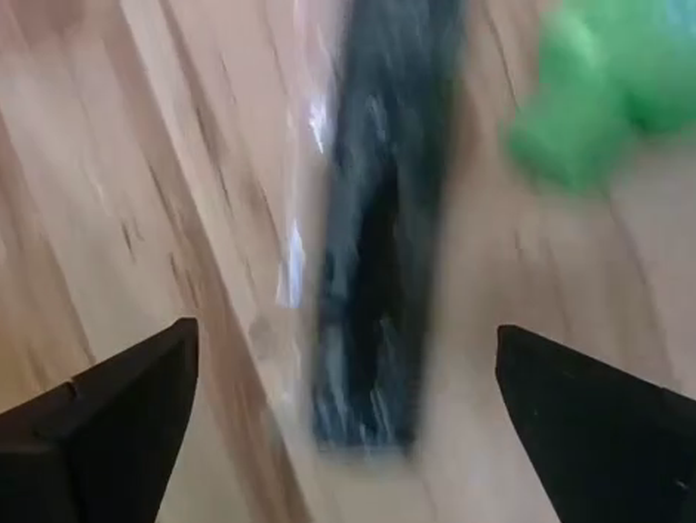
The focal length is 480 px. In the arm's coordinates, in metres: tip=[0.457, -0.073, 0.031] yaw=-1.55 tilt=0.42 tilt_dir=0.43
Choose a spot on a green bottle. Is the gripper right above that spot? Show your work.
Green bottle: pixel (628, 67)
Where the gripper would land: (351, 352)
Error right in the image ≈ 0.051 m
Error up in the image ≈ 0.054 m
Image right, in the arm's axes = (cos(yaw), sin(yaw)) = (cos(-1.55), sin(-1.55)) = (0.021, -1.000)
Image up, in the arm's axes = (-sin(yaw), cos(yaw)) = (1.000, 0.021)
Move = error right * image right + error up * image up = 0.051 * (0.021, -1.000) + 0.054 * (1.000, 0.021) = (0.055, -0.050) m
Target = tip + move = (0.457, -0.073) + (0.055, -0.050) = (0.512, -0.123) m
Length of the move = sqrt(0.055^2 + (-0.050)^2) = 0.074 m
Lined up (within 0.02 m)? 0.074 >= 0.02, so no
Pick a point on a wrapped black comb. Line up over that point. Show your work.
Wrapped black comb: pixel (384, 252)
Where the gripper would land: (351, 352)
Error right in the image ≈ 0.008 m
Error up in the image ≈ 0.024 m
Image right, in the arm's axes = (cos(yaw), sin(yaw)) = (cos(-1.55), sin(-1.55)) = (0.021, -1.000)
Image up, in the arm's axes = (-sin(yaw), cos(yaw)) = (1.000, 0.021)
Move = error right * image right + error up * image up = 0.008 * (0.021, -1.000) + 0.024 * (1.000, 0.021) = (0.024, -0.007) m
Target = tip + move = (0.457, -0.073) + (0.024, -0.007) = (0.481, -0.080) m
Length of the move = sqrt(0.024^2 + (-0.007)^2) = 0.025 m
Lined up before moving (within 0.02 m)? 0.025 >= 0.02, so no
